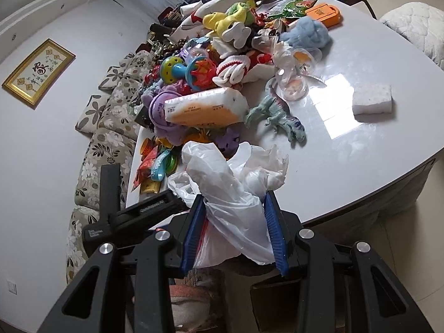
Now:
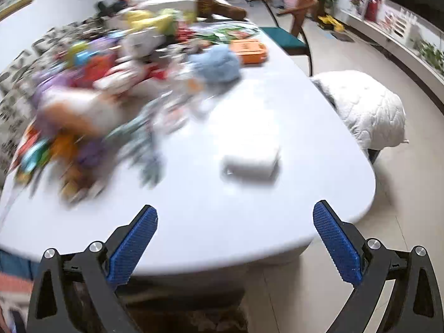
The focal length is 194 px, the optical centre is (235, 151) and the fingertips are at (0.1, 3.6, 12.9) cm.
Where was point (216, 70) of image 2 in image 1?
[312, 39]
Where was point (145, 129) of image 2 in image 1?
[278, 102]
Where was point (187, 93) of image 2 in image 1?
[296, 66]
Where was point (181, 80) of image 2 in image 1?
[287, 56]
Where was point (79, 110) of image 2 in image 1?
[218, 102]
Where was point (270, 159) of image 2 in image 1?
[387, 99]
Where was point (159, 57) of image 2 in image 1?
[258, 44]
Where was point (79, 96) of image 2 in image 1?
[209, 92]
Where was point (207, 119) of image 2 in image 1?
[323, 81]
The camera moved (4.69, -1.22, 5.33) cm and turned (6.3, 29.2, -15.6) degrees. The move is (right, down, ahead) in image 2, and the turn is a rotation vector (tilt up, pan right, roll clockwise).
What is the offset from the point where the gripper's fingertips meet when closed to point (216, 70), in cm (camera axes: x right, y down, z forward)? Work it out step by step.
Same point in image 1: (312, 39)
Lens distortion: too large to triangulate
Depth: about 27.3 cm
Right of the camera: about -2.8 cm
Down from the camera: about -12.2 cm
From the fingertips = (right, down, depth) - fingertips = (-2.8, -12.2, 27.3) - (0.1, 3.6, 12.9) = (-2.9, -15.8, 14.4) cm
Between the fingers? no
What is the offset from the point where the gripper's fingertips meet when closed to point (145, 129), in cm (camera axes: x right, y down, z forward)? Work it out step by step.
Same point in image 1: (278, 102)
Lens distortion: too large to triangulate
Depth: about 23.2 cm
Right of the camera: about -11.6 cm
Down from the camera: about -2.9 cm
From the fingertips = (right, down, depth) - fingertips = (-11.6, -2.9, 23.2) - (0.1, 3.6, 12.9) = (-11.7, -6.5, 10.3) cm
Between the fingers? no
